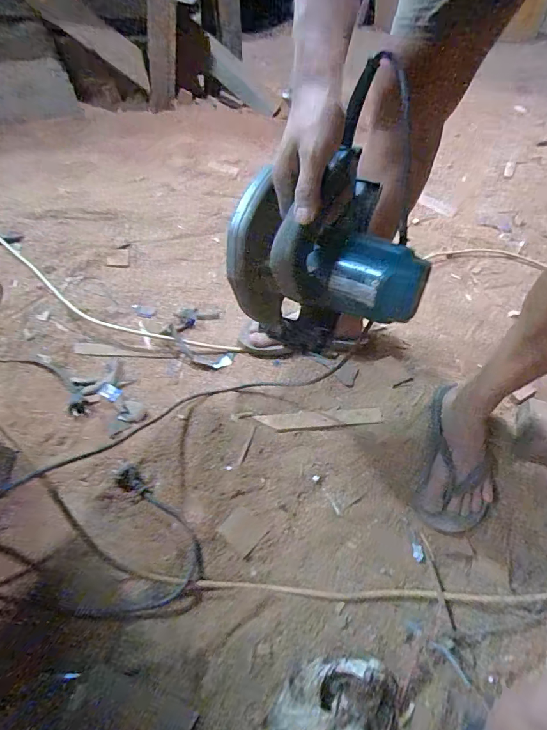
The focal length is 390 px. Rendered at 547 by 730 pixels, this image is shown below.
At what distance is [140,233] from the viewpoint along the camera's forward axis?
1048 mm

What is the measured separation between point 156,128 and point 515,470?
1.43m

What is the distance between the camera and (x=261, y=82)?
160.4 centimetres

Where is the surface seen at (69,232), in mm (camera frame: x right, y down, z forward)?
(-538, -348, 1033)

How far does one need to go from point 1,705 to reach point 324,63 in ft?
2.59

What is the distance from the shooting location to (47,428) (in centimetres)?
67.5

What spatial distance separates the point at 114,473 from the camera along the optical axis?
2.105 ft

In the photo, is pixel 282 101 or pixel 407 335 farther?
pixel 282 101

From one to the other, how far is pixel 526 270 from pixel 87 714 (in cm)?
129.3

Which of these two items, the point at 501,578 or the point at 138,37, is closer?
the point at 501,578

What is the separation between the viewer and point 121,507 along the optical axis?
61.3cm

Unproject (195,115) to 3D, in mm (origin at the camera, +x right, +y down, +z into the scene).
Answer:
(-283, -903, 1419)

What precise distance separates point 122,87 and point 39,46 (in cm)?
32.3

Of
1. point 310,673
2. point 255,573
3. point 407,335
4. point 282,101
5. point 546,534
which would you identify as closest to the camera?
point 310,673

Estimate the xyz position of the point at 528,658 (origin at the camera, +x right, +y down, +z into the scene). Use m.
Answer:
(0.347, 0.400, 0.535)

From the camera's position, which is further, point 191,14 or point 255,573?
point 191,14

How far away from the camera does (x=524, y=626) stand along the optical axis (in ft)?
1.84

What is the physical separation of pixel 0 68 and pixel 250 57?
2.948 ft

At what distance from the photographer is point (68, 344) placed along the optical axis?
0.81 metres

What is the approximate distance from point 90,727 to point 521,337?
74.7 cm

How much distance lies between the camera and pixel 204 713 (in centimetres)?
47.9

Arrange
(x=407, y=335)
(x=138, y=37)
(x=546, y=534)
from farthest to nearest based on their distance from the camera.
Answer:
1. (x=138, y=37)
2. (x=407, y=335)
3. (x=546, y=534)

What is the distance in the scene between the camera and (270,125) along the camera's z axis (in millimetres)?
1617
